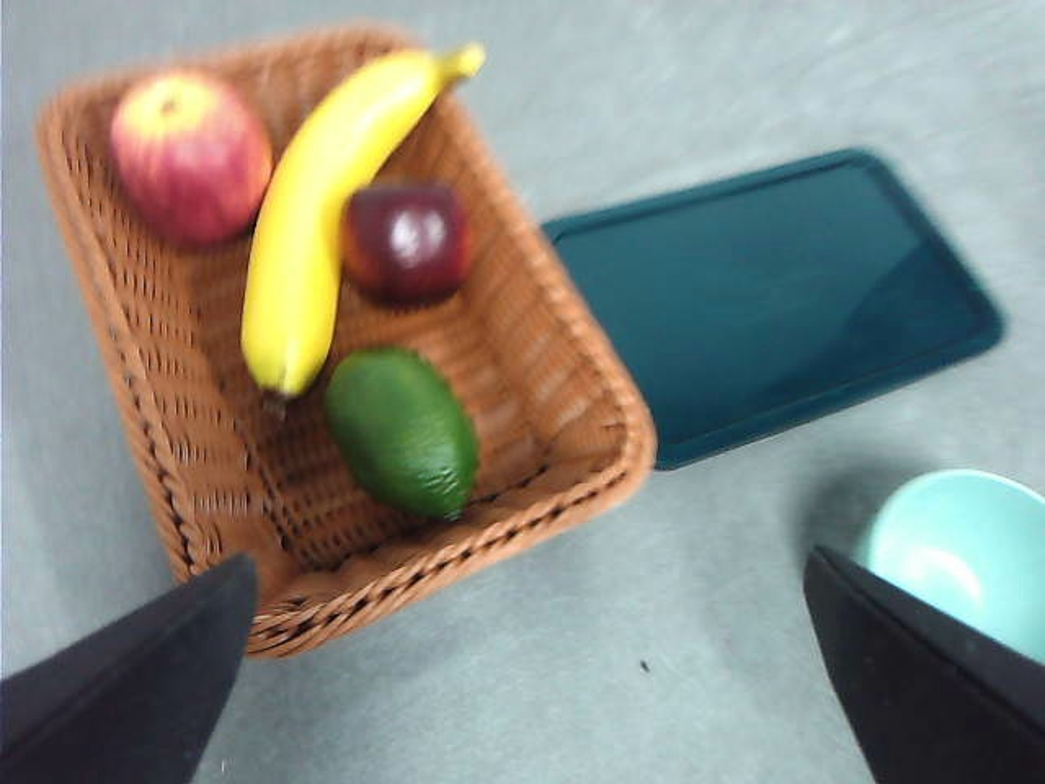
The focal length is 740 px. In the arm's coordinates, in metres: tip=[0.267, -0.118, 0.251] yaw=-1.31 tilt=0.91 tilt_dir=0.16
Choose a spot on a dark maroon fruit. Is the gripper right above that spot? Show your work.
Dark maroon fruit: at (405, 244)
Where the gripper would land: (470, 736)
Gap right in the image ~ -0.042 m
Gap up in the image ~ 0.198 m
Image right, in the arm's axes = (cos(yaw), sin(yaw)) = (cos(-1.31), sin(-1.31)) = (0.258, -0.966)
Image up, in the arm's axes = (-sin(yaw), cos(yaw)) = (0.966, 0.258)
Move = gap right * image right + gap up * image up = -0.042 * (0.258, -0.966) + 0.198 * (0.966, 0.258) = (0.180, 0.092) m
Goal = tip + move = (0.267, -0.118) + (0.180, 0.092) = (0.447, -0.026) m
Distance to move = sqrt(0.180**2 + 0.092**2) = 0.202 m
Lined up (within 0.02 m)? 0.202 >= 0.02, so no
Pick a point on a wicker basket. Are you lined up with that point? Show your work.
Wicker basket: at (572, 383)
Where the gripper would land: (470, 736)
Gap right in the image ~ 0.038 m
Gap up in the image ~ 0.144 m
Image right, in the arm's axes = (cos(yaw), sin(yaw)) = (cos(-1.31), sin(-1.31)) = (0.258, -0.966)
Image up, in the arm's axes = (-sin(yaw), cos(yaw)) = (0.966, 0.258)
Move = gap right * image right + gap up * image up = 0.038 * (0.258, -0.966) + 0.144 * (0.966, 0.258) = (0.149, 0.000) m
Goal = tip + move = (0.267, -0.118) + (0.149, 0.000) = (0.416, -0.118) m
Distance to move = sqrt(0.149**2 + 0.000**2) = 0.149 m
Lined up (within 0.02 m)? 0.149 >= 0.02, so no
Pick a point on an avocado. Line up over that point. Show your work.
Avocado: at (402, 430)
Where the gripper would land: (470, 736)
Gap right in the image ~ -0.037 m
Gap up in the image ~ 0.107 m
Image right, in the arm's axes = (cos(yaw), sin(yaw)) = (cos(-1.31), sin(-1.31)) = (0.258, -0.966)
Image up, in the arm's axes = (-sin(yaw), cos(yaw)) = (0.966, 0.258)
Move = gap right * image right + gap up * image up = -0.037 * (0.258, -0.966) + 0.107 * (0.966, 0.258) = (0.094, 0.063) m
Goal = tip + move = (0.267, -0.118) + (0.094, 0.063) = (0.361, -0.055) m
Distance to move = sqrt(0.094**2 + 0.063**2) = 0.113 m
Lined up already (within 0.02 m)? 0.113 >= 0.02, so no
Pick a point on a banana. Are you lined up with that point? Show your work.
Banana: at (320, 204)
Where the gripper would land: (470, 736)
Gap right in the image ~ -0.085 m
Gap up in the image ~ 0.225 m
Image right, in the arm's axes = (cos(yaw), sin(yaw)) = (cos(-1.31), sin(-1.31)) = (0.258, -0.966)
Image up, in the arm's axes = (-sin(yaw), cos(yaw)) = (0.966, 0.258)
Move = gap right * image right + gap up * image up = -0.085 * (0.258, -0.966) + 0.225 * (0.966, 0.258) = (0.195, 0.140) m
Goal = tip + move = (0.267, -0.118) + (0.195, 0.140) = (0.462, 0.022) m
Distance to move = sqrt(0.195**2 + 0.140**2) = 0.240 m
Lined up (within 0.02 m)? 0.240 >= 0.02, so no
